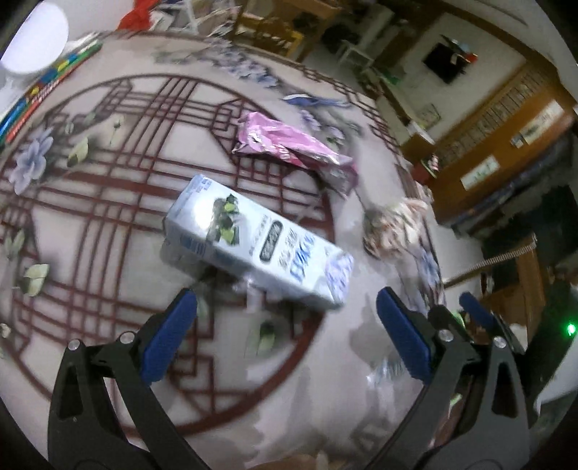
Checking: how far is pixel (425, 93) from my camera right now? It's about 219.1 centimetres away.
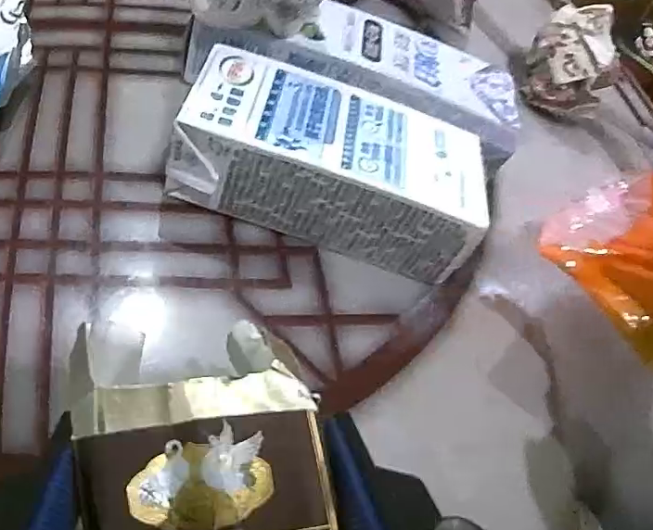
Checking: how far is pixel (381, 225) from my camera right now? It's about 19.7 centimetres away.
